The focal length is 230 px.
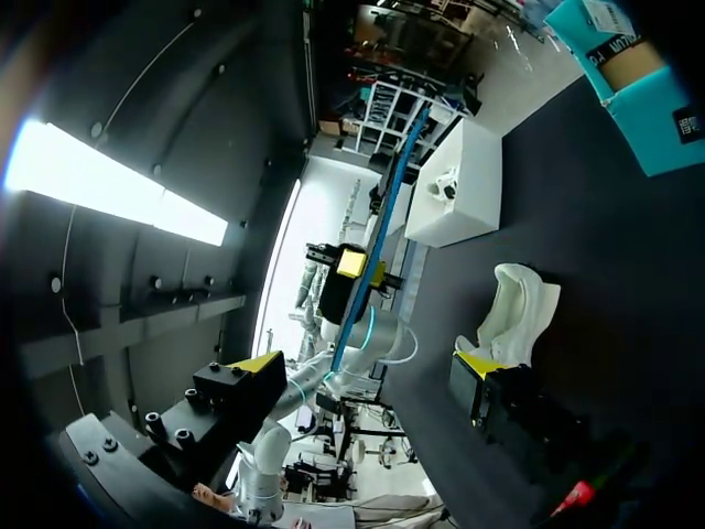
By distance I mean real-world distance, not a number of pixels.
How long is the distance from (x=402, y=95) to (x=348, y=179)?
7.069 ft

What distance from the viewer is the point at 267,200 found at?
446.0 cm

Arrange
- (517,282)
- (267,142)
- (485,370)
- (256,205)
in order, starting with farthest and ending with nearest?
(256,205)
(267,142)
(517,282)
(485,370)

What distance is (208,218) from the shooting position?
182.1 cm

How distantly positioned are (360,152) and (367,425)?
17.738ft

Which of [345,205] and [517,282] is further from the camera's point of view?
[345,205]

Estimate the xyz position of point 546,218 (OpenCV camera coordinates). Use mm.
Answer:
(346, -102, 345)

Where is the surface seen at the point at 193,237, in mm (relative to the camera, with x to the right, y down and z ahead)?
(-1598, -307, 1647)

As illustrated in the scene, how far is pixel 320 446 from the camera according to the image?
13.866 ft

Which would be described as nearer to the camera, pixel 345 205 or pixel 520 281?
pixel 520 281

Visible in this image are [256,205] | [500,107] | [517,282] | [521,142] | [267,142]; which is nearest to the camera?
[517,282]

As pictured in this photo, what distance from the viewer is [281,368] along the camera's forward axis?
102mm

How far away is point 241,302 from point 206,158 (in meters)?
3.008

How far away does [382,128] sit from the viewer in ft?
11.675

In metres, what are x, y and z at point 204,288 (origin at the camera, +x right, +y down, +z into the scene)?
(-2.885, 0.296, 3.307)

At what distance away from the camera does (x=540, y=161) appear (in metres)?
0.368

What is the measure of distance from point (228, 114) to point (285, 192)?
2.270 metres

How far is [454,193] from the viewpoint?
699mm

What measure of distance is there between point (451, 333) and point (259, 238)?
4678mm

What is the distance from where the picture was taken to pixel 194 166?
7.238 ft

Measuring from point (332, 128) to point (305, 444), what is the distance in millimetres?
7213

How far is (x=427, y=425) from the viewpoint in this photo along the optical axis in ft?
1.784
